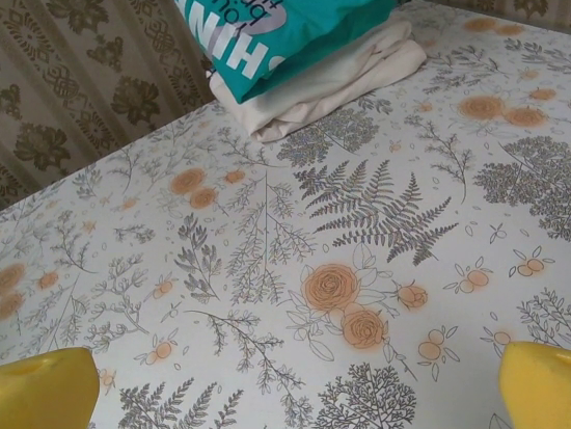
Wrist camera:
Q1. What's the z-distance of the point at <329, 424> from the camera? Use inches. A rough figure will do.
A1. 9

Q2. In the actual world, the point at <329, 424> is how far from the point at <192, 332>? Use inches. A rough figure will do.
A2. 5

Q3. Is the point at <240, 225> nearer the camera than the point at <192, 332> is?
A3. no

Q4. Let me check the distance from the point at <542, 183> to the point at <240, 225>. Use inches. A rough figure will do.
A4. 10

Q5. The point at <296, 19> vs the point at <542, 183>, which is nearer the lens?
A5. point at <542, 183>

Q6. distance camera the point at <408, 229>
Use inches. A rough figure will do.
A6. 12

